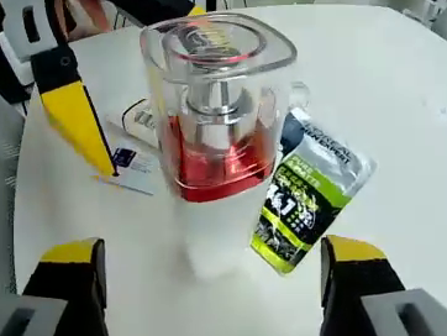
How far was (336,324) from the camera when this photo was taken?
0.243ft

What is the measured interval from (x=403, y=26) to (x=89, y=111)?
0.899m

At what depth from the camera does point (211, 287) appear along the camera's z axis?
17.7 cm

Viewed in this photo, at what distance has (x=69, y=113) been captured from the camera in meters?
0.112

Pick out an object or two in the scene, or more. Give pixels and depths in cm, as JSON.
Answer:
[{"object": "flat green-and-black sachet", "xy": [304, 194], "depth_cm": 22.5}]

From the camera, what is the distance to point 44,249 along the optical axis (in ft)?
0.591

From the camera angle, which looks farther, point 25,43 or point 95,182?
point 95,182

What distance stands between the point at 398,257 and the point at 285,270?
0.107 meters

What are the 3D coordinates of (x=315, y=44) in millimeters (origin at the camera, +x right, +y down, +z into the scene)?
(176, -223, 428)

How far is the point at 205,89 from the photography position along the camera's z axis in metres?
0.063

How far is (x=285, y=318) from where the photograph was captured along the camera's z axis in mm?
162

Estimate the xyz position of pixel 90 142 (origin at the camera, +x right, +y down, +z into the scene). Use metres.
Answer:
(-0.069, -0.011, 0.123)

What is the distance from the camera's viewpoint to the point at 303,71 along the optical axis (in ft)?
1.187

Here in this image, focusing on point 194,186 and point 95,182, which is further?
point 95,182

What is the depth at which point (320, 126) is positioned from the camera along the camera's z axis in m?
0.284

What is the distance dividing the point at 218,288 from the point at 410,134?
29.9 centimetres

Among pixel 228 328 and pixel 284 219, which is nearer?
pixel 228 328

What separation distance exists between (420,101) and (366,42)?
211mm
